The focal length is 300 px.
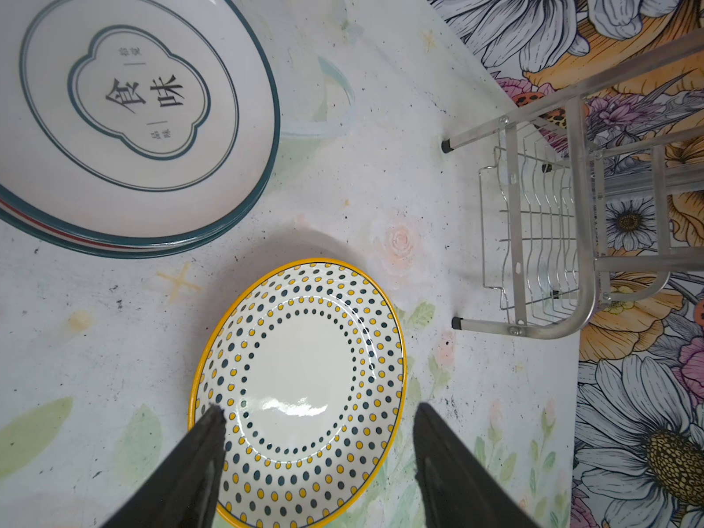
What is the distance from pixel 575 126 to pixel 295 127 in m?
0.27

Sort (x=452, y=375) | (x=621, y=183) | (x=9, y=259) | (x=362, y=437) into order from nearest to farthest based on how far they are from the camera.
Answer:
(x=9, y=259)
(x=362, y=437)
(x=452, y=375)
(x=621, y=183)

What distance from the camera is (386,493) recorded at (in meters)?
0.34

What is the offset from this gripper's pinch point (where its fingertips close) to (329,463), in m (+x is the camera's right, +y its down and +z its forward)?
(-0.012, 0.126, 0.188)

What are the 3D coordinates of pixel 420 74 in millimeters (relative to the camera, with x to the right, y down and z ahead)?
(89, -236, 400)

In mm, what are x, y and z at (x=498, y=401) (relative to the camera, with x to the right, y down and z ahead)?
(221, 197, 488)

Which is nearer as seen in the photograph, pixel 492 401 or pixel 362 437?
pixel 362 437

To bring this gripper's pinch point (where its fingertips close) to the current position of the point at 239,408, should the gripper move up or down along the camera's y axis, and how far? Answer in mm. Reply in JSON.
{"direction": "down", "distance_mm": 63}

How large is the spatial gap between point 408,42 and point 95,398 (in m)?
0.47

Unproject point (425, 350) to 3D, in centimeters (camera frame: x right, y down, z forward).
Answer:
(8.9, 10.1, 38.8)

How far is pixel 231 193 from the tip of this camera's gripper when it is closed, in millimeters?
158

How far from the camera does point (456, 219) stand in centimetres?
43.7

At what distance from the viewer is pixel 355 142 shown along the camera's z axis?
32.7 centimetres

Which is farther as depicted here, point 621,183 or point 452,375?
point 621,183

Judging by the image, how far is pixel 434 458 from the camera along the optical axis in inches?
3.35

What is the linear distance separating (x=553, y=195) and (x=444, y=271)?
36.9 cm

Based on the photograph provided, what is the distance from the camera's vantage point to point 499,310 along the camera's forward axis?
50.0cm

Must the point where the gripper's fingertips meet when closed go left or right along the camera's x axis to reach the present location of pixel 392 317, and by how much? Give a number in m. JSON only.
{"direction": "right", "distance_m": 0.050}

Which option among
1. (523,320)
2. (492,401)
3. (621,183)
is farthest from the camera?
(621,183)

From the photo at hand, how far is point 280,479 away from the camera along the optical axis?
25.4 cm

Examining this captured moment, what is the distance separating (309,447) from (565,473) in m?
0.60

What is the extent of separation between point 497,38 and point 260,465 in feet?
1.96

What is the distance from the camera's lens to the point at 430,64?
0.41m

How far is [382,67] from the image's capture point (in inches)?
13.99

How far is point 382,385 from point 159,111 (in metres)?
0.30

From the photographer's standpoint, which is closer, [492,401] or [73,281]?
[73,281]

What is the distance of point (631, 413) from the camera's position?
0.67 metres
